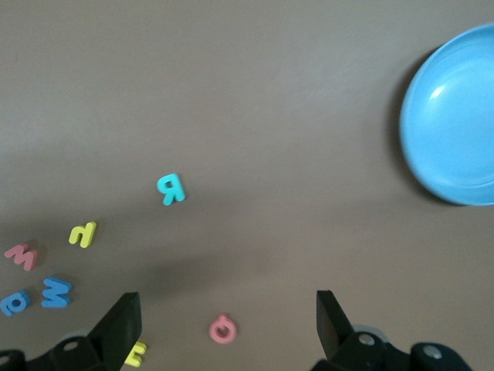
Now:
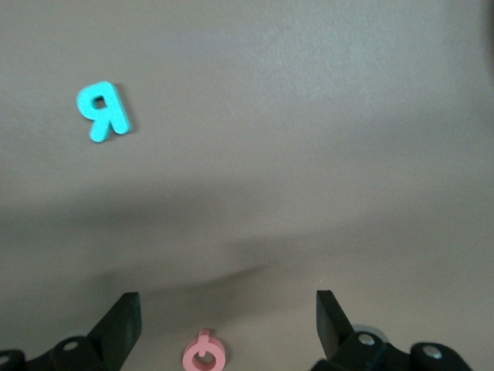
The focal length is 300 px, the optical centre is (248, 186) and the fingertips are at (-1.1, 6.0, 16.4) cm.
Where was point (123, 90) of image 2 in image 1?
[181, 177]
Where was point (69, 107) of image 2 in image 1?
[151, 187]
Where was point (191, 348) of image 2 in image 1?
[214, 323]
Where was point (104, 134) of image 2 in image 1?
[170, 201]
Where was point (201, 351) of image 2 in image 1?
[220, 325]
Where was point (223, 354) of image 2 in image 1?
[235, 328]
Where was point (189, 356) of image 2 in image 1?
[212, 328]
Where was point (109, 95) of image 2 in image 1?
[175, 180]
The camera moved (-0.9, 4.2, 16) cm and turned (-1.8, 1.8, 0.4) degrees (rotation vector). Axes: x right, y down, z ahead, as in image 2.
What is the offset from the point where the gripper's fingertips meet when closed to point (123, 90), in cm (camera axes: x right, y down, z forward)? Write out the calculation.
Match in image 1: (181, 177)
Lens distortion: small
Without the rotation = (181, 177) rotated by (1.8, -1.8, -0.4) degrees = (171, 168)
Shift in y = 168 − 90 = 78 px
Pixels from centre = 168 − 186 = -18 px
Depth = (focal length × move down − pixels from centre × move ahead) ÷ shift = (300 × 4.2 − (-18) × 16) ÷ 78 = (1260 − (-288)) ÷ 78 = 1548 ÷ 78 = 19.8 cm
Right of the camera = (x − centre x) × depth ÷ focal length = (123 − 248) × 19.8 ÷ 300 = -8.2 cm
Down from the camera = (y − centre y) × depth ÷ focal length = (90 − 186) × 19.8 ÷ 300 = -6.3 cm
Offset = (right, down, depth) − fingertips = (-8.2, -6.3, 19.8) − (-1.1, 6.0, 16.4) = (-7.1, -12.3, 3.4) cm
Between the fingers? no
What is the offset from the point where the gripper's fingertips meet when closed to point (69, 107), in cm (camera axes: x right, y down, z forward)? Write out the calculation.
Match in image 1: (151, 187)
Lens distortion: small
Without the rotation = (151, 187) rotated by (1.8, -1.8, -0.4) degrees = (140, 178)
Shift in x = 140 − 69 = 71 px
Pixels from centre = 140 − 248 = -108 px
Depth = (focal length × move right − pixels from centre × move ahead) ÷ shift = (300 × (-0.9) − (-108) × 16) ÷ 71 = (-270 − (-1728)) ÷ 71 = 1458 ÷ 71 = 20.5 cm
Right of the camera ≈ -12.4 cm
Down from the camera ≈ -5.5 cm
Offset = (right, down, depth) − fingertips = (-12.4, -5.5, 20.5) − (-1.1, 6.0, 16.4) = (-11.3, -11.5, 4.1) cm
Between the fingers? no
